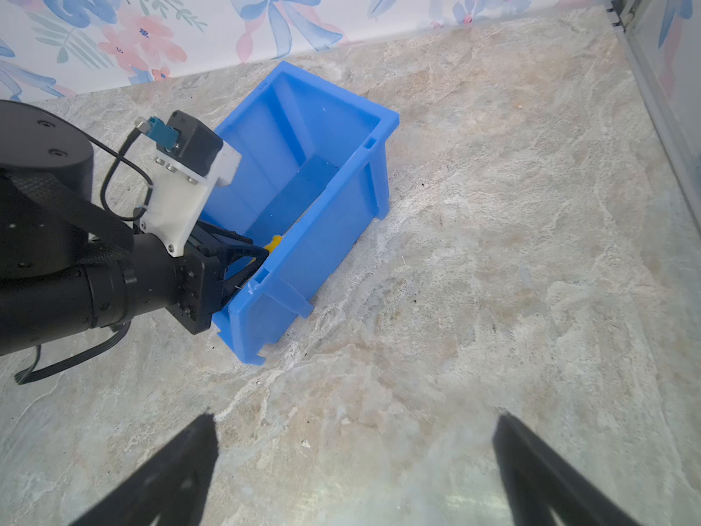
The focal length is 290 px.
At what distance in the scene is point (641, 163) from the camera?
0.306 m

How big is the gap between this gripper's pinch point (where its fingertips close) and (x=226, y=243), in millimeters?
198

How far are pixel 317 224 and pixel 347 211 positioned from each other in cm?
5.4

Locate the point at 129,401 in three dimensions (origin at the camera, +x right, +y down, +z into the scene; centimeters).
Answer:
(-24.4, 14.3, 33.5)

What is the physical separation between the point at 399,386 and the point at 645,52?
55.7 cm

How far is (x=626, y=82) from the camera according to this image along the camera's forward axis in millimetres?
343

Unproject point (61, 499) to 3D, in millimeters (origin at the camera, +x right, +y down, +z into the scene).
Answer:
(-296, 228, 312)

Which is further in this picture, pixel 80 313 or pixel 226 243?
pixel 226 243

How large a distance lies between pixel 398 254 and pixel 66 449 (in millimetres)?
413

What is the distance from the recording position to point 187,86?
0.522 meters

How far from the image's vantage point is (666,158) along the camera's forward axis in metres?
0.302

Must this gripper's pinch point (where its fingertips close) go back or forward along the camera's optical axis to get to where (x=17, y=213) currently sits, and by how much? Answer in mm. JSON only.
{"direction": "forward", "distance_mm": 40}

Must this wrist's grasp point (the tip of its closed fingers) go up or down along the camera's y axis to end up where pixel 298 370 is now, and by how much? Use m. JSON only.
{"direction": "down", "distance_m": 0.053}

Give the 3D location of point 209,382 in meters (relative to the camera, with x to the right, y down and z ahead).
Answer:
(-0.151, 0.120, 0.323)

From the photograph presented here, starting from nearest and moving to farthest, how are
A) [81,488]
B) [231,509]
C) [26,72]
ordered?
[231,509] < [81,488] < [26,72]

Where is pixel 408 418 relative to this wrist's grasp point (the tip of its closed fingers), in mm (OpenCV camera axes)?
(52, 83, 175)

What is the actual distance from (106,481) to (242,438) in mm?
151

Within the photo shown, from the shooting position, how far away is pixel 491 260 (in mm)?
304

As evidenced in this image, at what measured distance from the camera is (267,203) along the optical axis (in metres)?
0.383

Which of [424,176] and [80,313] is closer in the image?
[80,313]

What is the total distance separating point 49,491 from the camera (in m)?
0.318

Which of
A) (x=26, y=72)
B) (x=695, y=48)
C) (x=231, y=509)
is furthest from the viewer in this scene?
(x=26, y=72)

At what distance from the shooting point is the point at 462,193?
1.109 feet

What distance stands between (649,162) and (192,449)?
0.448 meters

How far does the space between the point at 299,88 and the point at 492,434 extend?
1.180ft

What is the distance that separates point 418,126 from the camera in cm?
38.6
